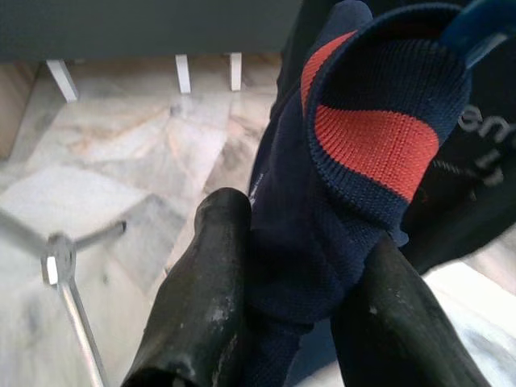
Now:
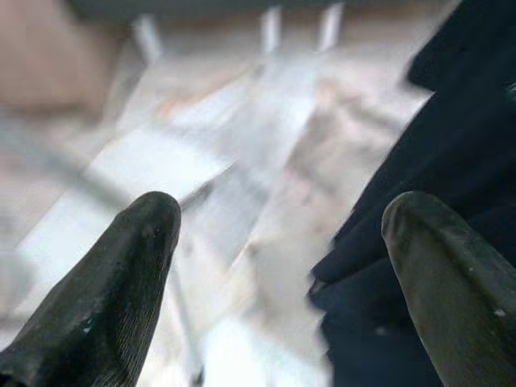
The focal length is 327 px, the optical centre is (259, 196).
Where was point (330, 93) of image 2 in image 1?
[240, 128]
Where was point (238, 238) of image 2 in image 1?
[158, 262]
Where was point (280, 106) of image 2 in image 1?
[194, 140]
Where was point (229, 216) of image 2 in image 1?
[148, 242]
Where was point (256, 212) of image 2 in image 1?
[175, 236]
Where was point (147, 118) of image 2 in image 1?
[60, 156]
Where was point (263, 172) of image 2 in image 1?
[180, 199]
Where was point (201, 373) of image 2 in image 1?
out of view
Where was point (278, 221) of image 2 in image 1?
hidden
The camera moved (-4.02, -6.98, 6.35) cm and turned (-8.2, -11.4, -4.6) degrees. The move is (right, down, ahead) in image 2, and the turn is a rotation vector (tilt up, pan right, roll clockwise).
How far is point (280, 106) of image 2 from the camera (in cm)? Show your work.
Match in image 1: (194, 140)
Lens distortion: small
With the camera's turn undone = (194, 140) rotated by (8.2, 11.4, 4.6) degrees = (265, 89)
Parallax in y = 89 − 106 = -17 px
Pixels from centre = 89 − 196 = -107 px
Depth = (focal length × move down − pixels from centre × move ahead) / parallax = (327 × (-6.98) − (-107) × 6.35) / (-17) = (-2282.46 − (-679.45)) / (-17) = -1603.01 / (-17) = 94.3 cm
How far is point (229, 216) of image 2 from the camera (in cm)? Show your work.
Match in image 1: (148, 242)
Lens distortion: small
With the camera's turn undone = (148, 242) rotated by (8.2, 11.4, 4.6) degrees = (216, 188)
Parallax in y = 188 − 216 = -28 px
Pixels from centre = 188 − 196 = -8 px
Depth = (focal length × move down − pixels from centre × move ahead) / parallax = (327 × (-6.98) − (-8) × 6.35) / (-28) = (-2282.46 − (-50.8)) / (-28) = -2231.66 / (-28) = 79.7 cm
